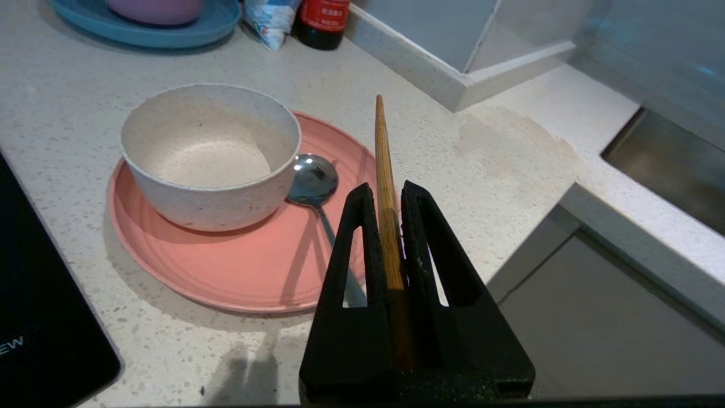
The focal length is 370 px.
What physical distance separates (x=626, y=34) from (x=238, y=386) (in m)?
0.990

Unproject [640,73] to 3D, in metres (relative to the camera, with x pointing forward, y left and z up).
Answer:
(0.774, -0.596, 0.287)

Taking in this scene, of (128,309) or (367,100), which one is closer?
(128,309)

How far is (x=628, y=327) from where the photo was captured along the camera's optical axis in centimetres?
50.6

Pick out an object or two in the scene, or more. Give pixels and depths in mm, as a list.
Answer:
- black panel [34,317]: 193 mm

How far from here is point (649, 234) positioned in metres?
0.393

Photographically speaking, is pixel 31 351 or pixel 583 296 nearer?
pixel 31 351

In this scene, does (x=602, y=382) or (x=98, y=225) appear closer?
(x=98, y=225)

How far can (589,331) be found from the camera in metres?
0.549

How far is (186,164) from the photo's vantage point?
282mm

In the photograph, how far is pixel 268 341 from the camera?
21.9 cm

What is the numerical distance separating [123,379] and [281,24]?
0.414 m

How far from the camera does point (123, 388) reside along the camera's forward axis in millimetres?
185

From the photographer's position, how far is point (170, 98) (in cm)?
26.4

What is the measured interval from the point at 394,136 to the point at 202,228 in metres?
0.233

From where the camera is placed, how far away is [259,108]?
28.8 cm

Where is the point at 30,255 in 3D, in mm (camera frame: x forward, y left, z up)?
(216, 193, -27)

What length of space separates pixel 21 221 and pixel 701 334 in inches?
26.88
